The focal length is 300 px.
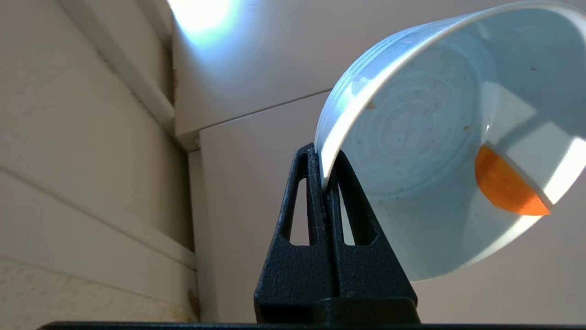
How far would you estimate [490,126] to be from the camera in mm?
161

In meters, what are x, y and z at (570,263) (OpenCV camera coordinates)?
(0.249, 0.084, 0.266)

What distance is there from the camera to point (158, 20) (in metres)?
0.505

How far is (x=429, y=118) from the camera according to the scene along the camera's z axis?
0.537ft

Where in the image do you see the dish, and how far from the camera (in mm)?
[425, 137], 171 mm

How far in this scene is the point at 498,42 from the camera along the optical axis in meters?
0.126

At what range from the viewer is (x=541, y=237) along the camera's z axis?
0.280 meters

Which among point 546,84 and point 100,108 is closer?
point 546,84

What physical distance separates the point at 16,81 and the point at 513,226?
327 millimetres

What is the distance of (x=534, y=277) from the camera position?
263mm

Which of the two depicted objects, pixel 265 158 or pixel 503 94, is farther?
pixel 265 158

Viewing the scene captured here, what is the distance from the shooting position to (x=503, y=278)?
10.44 inches

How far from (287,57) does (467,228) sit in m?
0.383

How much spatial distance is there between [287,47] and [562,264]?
43.8 cm

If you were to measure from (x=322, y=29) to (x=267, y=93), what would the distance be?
16.9cm

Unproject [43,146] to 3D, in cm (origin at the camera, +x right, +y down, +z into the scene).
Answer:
(-17.8, -1.7, 21.1)

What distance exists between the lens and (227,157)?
0.375 metres

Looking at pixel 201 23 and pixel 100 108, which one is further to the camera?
pixel 201 23
